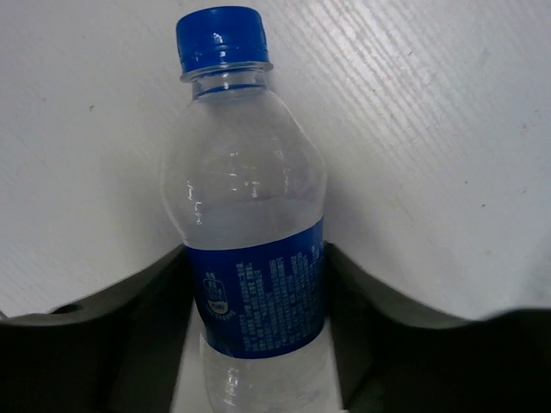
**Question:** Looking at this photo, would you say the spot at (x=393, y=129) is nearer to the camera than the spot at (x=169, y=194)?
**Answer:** No.

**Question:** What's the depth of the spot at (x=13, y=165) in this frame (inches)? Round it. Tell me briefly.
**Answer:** Somewhere near 7 in.

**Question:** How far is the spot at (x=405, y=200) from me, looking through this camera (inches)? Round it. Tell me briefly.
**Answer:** Roughly 6 in.

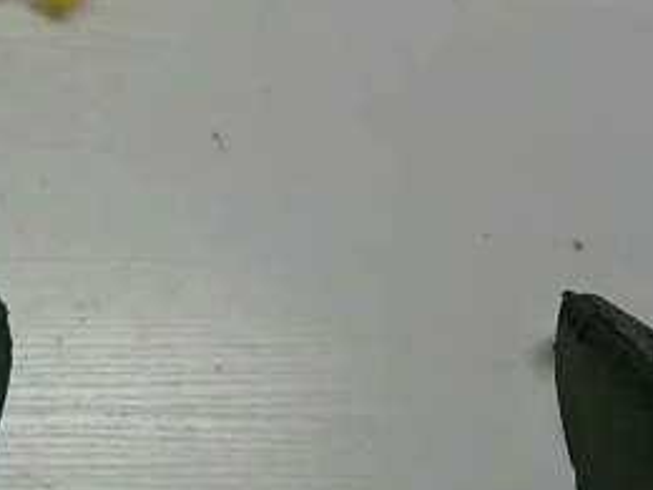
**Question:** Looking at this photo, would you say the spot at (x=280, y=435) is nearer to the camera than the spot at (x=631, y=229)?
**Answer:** Yes.

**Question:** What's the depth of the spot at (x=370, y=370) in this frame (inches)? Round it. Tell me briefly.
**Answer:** Somewhere near 19 in.

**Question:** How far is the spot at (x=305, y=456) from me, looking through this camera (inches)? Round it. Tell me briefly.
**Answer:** Roughly 18 in.

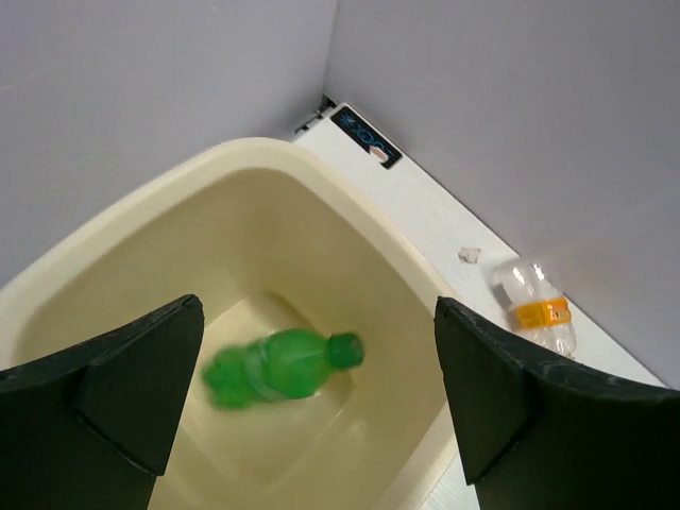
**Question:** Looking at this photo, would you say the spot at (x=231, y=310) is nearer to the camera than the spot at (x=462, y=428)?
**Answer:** No.

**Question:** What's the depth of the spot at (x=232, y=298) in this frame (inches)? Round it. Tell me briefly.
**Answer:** Somewhere near 16 in.

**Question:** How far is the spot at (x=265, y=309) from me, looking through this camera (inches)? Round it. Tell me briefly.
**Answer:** Roughly 16 in.

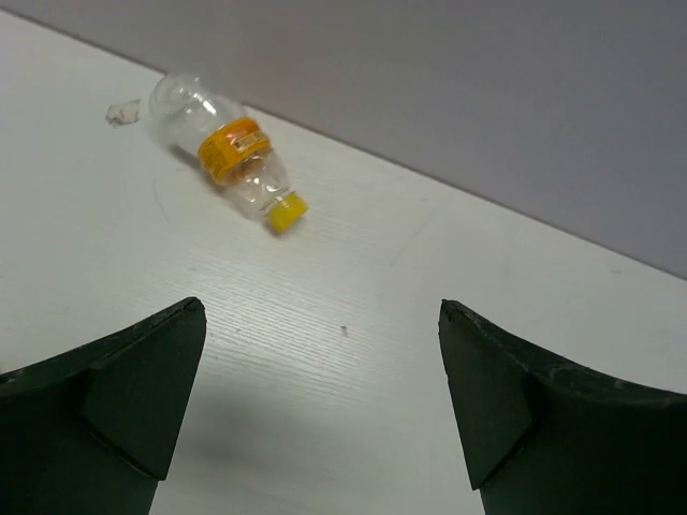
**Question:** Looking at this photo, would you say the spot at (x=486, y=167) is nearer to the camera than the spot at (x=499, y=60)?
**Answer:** No.

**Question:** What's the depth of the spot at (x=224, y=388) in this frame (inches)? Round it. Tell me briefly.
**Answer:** Somewhere near 13 in.

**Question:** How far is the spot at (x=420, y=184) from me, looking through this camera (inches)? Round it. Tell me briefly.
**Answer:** Roughly 16 in.

